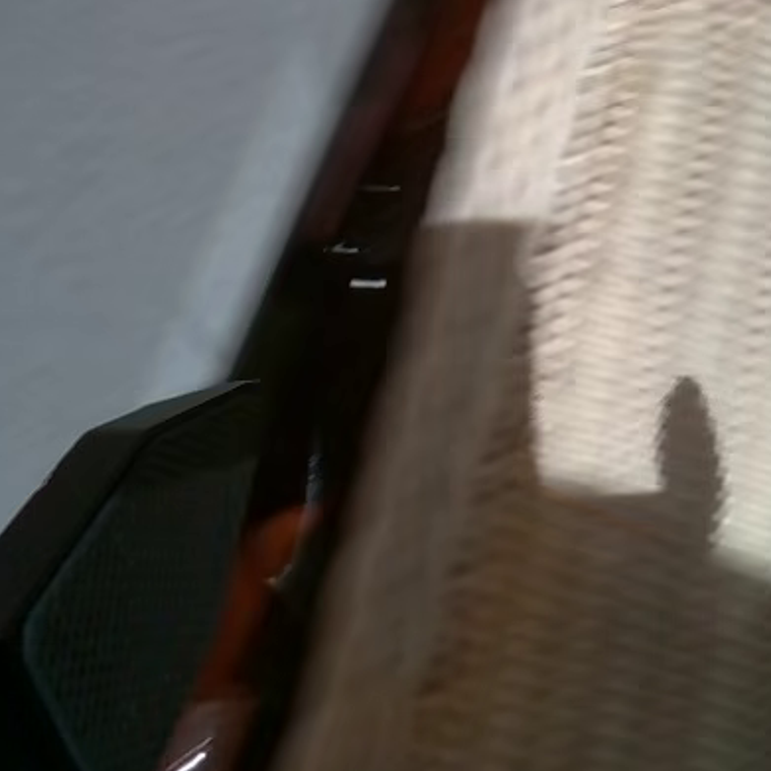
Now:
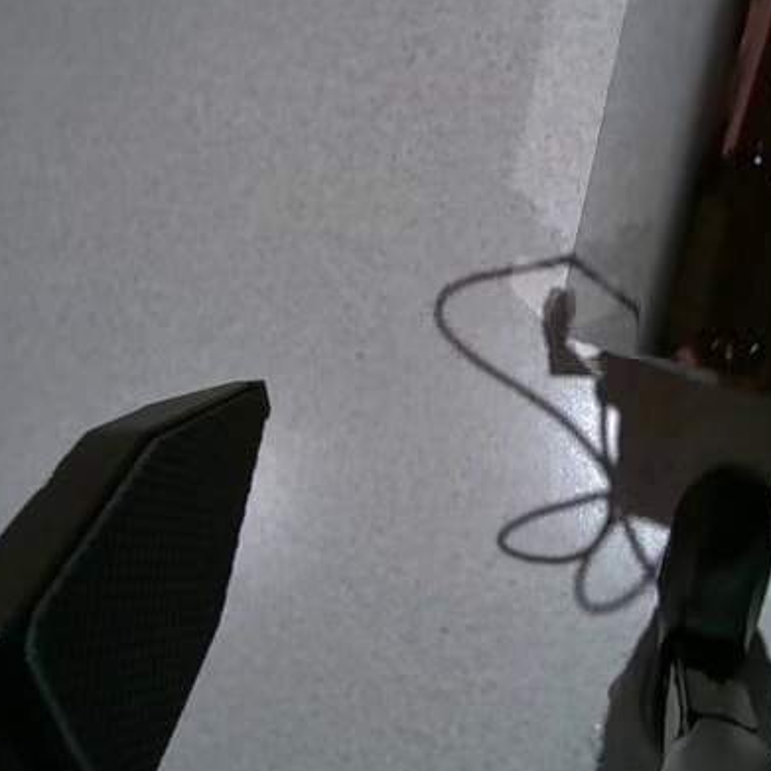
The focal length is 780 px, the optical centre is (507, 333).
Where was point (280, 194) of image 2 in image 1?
out of view
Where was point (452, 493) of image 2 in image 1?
hidden
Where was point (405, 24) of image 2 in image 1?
[59, 158]
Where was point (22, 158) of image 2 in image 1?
out of view
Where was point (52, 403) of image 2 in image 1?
out of view
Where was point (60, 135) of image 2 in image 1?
out of view
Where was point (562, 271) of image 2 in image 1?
hidden
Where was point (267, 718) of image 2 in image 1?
out of view
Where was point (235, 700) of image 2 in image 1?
out of view
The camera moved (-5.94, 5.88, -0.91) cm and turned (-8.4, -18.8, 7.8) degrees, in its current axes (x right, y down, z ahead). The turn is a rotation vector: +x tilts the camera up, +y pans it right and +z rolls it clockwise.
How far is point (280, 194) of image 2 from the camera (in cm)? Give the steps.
Same point in image 1: out of view, so can't triangulate
Depth ≈ 55.9 cm
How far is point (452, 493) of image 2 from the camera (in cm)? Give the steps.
Same point in image 1: hidden, so can't triangulate
Depth ≈ 54.1 cm
